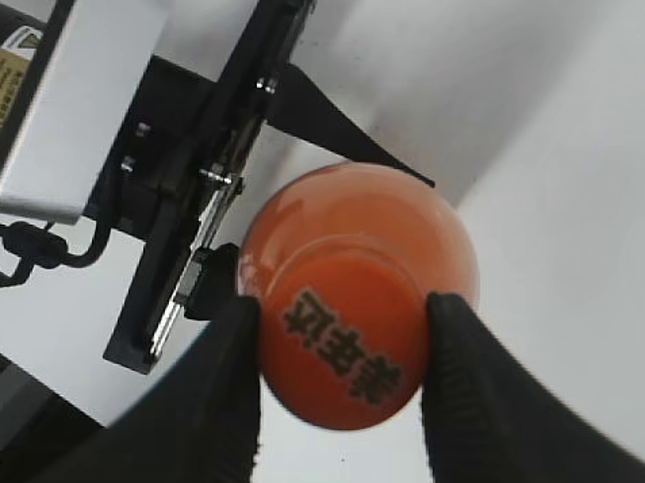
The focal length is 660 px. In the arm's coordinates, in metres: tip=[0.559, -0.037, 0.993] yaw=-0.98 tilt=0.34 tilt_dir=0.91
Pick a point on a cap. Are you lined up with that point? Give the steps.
Cap: pixel (345, 337)
Where the gripper would land: (346, 349)
Error right in the picture ≈ 0.001 m
Error up in the picture ≈ 0.007 m
Picture right, in the arm's axes = (cos(yaw), sin(yaw)) = (cos(-0.98), sin(-0.98)) = (0.557, -0.830)
Picture up, in the arm's axes = (-sin(yaw), cos(yaw)) = (0.830, 0.557)
Move = error right × picture right + error up × picture up = 0.001 × (0.557, -0.830) + 0.007 × (0.830, 0.557) = (0.006, 0.003) m
New position = tip + move = (0.559, -0.037) + (0.006, 0.003) = (0.565, -0.034) m
Distance to move = √(0.006² + 0.003²) = 0.007 m
Lined up (within 0.02 m)? 0.007 < 0.02, so yes
